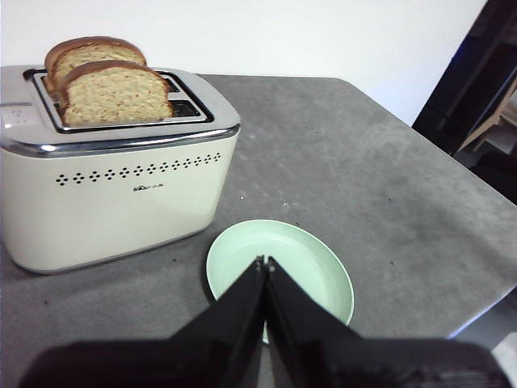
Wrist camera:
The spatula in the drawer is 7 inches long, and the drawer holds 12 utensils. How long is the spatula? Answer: The spatula is 7 inches long.
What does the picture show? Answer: A cream-white toaster with two slices of bread sticking out of it stands on a dark grey surface near a pale green plate, with a dark gripper at the bottom edge.
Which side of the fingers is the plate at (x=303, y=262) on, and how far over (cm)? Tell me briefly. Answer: 5.6 cm right, roughly.
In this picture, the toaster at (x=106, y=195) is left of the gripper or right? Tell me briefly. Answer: For the toaster at (x=106, y=195), it's left.
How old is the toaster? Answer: The photo can't show how old the toaster is.
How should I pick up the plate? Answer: Grip it gently by the rim and keep it level as you lift.
